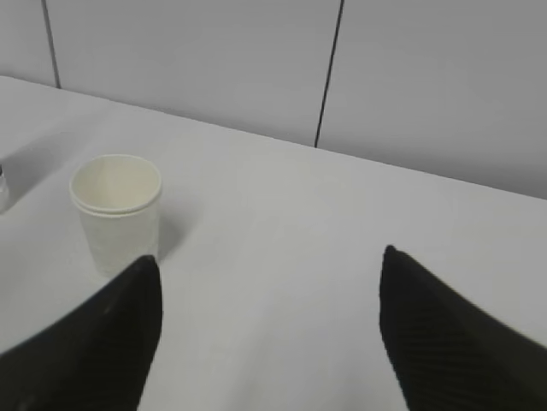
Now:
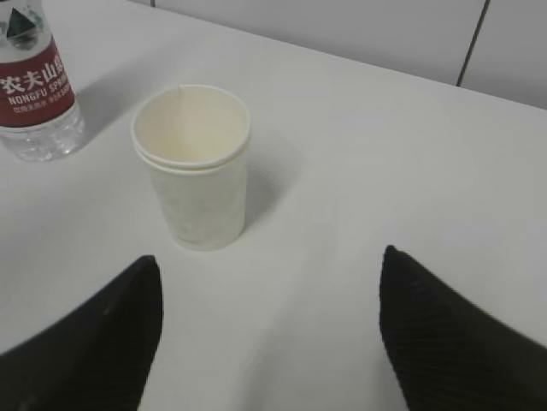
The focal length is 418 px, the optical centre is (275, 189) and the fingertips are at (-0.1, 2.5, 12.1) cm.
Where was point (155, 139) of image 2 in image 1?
[87, 193]
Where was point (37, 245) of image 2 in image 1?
out of view
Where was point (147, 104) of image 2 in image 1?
[80, 168]
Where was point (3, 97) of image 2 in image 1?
out of view
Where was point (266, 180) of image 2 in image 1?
[173, 222]
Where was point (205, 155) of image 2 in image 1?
[126, 203]
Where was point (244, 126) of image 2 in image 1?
[157, 182]
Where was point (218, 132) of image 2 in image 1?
[135, 187]
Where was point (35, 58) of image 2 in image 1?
out of view
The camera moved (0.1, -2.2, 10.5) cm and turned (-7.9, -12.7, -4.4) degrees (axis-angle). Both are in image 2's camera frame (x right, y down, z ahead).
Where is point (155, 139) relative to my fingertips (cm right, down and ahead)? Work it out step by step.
In image 1: (87, 193)
Lens distortion: small, but the parallax is too slight for a reliable depth
Depth ~ 24.6 cm
Right of the camera = (x - centre x) * depth / focal length = (155 - 275) * 24.6 / 418 = -7.1 cm
Down from the camera = (y - centre y) * depth / focal length = (139 - 189) * 24.6 / 418 = -2.9 cm
From the fingertips = (right, down, depth) - fingertips = (-7.1, -2.9, 24.6) - (-0.1, 2.5, 12.1) = (-7.0, -5.4, 12.5) cm
Between the fingers? no
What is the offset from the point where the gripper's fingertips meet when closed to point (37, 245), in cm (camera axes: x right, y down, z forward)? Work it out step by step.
In image 1: out of view, so can't triangulate
Depth ~ 28.2 cm
Right of the camera ~ -15.9 cm
Down from the camera ~ 3.7 cm
From the fingertips = (right, down, depth) - fingertips = (-15.9, 3.7, 28.2) - (-0.1, 2.5, 12.1) = (-15.8, 1.2, 16.1) cm
Between the fingers? no
